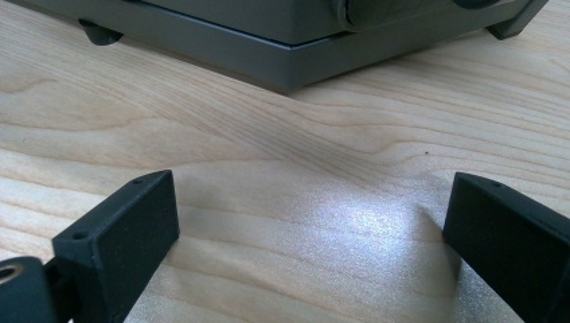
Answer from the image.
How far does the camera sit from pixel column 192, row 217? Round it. 0.11 metres
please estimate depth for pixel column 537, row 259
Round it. 0.06 metres
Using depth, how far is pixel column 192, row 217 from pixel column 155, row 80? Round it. 0.09 metres
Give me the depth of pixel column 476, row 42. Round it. 0.19 metres
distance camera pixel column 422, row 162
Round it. 0.14 metres
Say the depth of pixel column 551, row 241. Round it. 0.06 metres
